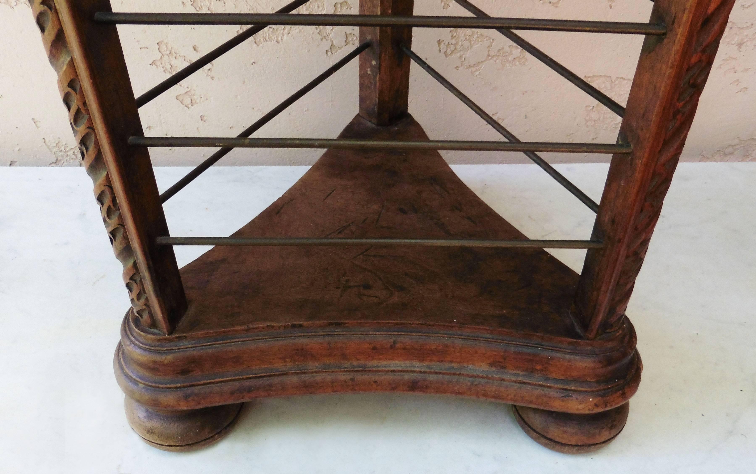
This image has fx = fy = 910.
Measured along its longest side, the wooden base at (379,302) is about 13 inches.
The longest measurement of the round wooden foot at (572,428) is around 3 inches.
Between the round wooden foot at (572,428) and the brass rod at (389,20), the one that lies farther from the camera is the round wooden foot.
Measured along its longest side, the brass rod at (389,20) is about 12 inches.
